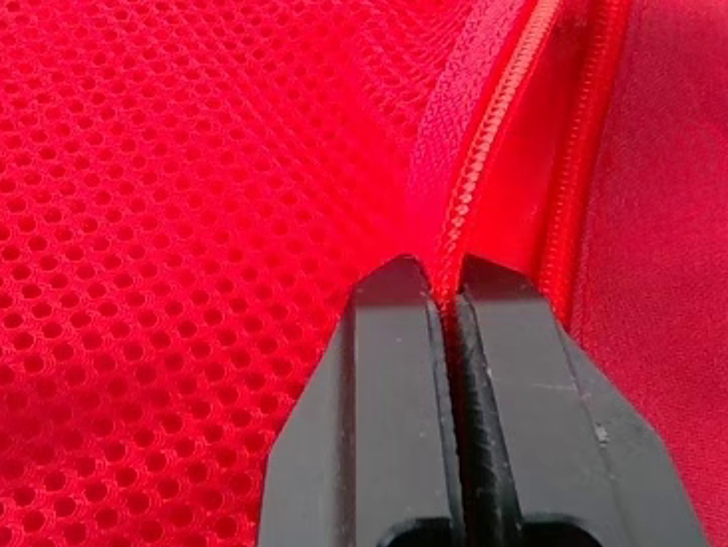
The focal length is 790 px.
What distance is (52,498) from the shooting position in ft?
0.324

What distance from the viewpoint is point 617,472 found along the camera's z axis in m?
0.062

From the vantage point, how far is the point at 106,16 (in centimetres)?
14.0

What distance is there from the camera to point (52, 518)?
0.319 feet

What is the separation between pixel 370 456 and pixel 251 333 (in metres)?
0.053

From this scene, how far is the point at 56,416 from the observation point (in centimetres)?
10.5

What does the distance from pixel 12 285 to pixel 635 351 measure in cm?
9.3

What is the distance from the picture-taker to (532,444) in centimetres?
6.4

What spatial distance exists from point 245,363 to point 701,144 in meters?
0.091

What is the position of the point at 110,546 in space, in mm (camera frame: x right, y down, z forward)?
(-31, 33, 97)

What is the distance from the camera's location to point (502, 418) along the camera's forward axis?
6.5 centimetres

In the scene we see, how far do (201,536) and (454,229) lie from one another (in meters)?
0.048

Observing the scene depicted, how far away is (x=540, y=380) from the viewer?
69 mm

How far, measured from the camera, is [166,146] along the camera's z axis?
0.415 feet

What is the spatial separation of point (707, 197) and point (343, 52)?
0.069 metres

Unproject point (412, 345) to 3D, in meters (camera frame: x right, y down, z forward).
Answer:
(0.004, 0.006, 0.072)

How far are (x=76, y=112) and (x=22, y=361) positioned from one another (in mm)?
46

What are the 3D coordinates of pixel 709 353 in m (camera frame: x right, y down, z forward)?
(0.055, 0.012, 0.126)
